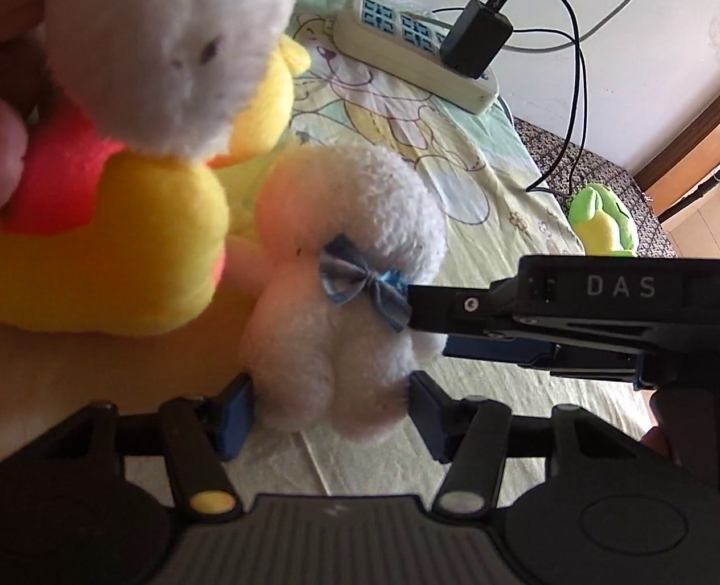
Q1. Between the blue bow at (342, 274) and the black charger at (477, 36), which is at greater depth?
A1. The black charger.

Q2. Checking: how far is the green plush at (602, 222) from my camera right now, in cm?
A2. 57.8 cm.

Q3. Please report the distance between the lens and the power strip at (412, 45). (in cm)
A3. 33.1 cm.

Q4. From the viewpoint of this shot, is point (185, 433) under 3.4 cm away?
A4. No.

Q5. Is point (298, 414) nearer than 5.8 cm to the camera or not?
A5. No.

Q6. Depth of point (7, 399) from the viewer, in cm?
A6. 11.3 cm.

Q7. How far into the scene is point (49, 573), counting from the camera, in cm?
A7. 3.6 cm.

